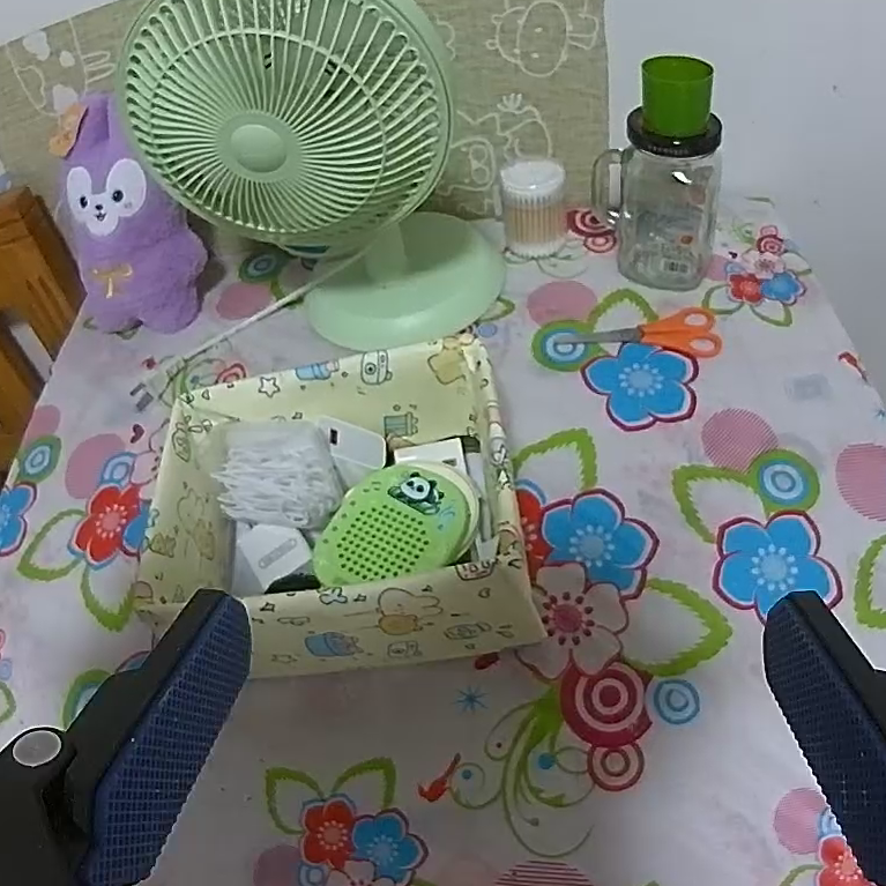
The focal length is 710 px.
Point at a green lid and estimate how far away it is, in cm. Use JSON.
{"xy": [677, 99], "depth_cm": 45.2}
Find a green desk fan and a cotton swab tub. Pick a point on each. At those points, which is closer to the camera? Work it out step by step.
Green desk fan: pixel (291, 158), depth ~ 38.1 cm
Cotton swab tub: pixel (535, 208), depth ~ 57.8 cm
Comparison: 38.1 < 57.8
Closer to the camera: green desk fan
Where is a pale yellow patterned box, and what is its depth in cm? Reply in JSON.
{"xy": [394, 622], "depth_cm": 32.8}
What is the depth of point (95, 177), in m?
0.519
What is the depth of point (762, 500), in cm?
43.3
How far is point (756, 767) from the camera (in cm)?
32.3
